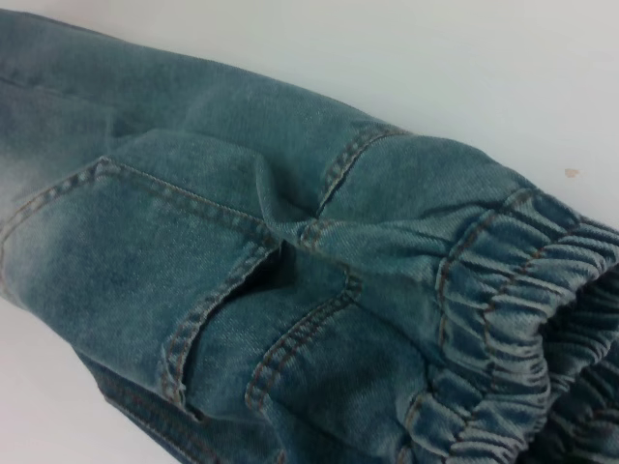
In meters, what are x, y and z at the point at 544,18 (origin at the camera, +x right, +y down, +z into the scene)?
(0.116, -0.109, 0.300)

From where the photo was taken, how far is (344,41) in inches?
13.39

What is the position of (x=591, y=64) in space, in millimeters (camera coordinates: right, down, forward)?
(130, -80, 280)

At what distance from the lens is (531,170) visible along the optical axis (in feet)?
0.877

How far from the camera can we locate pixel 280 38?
35.9 centimetres

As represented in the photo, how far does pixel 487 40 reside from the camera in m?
0.306

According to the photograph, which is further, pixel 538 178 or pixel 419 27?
pixel 419 27

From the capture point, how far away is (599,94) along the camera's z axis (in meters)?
0.272

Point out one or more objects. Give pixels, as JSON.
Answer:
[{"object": "waist", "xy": [502, 319]}]

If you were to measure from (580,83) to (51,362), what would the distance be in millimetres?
297

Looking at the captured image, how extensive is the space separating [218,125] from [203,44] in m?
0.123

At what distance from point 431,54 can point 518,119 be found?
64mm

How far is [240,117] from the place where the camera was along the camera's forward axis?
0.913 feet

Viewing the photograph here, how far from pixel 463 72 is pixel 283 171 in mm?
114

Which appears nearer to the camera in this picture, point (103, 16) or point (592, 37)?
point (592, 37)

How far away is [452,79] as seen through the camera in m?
0.303

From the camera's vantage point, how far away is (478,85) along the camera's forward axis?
29.6 centimetres

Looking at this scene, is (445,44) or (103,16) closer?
(445,44)
